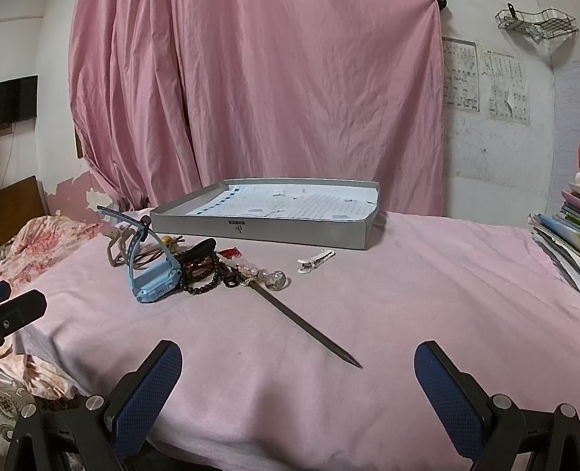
depth difference (the creased pink curtain seen at column 258, row 76 farther than the small white clip seen at column 314, row 260) = 63 centimeters
the long slim dark hairpin seen at column 303, row 322 depth (from camera) = 20 centimeters
more distant: pixel column 472, row 227 or pixel column 364, row 459 = pixel column 472, row 227
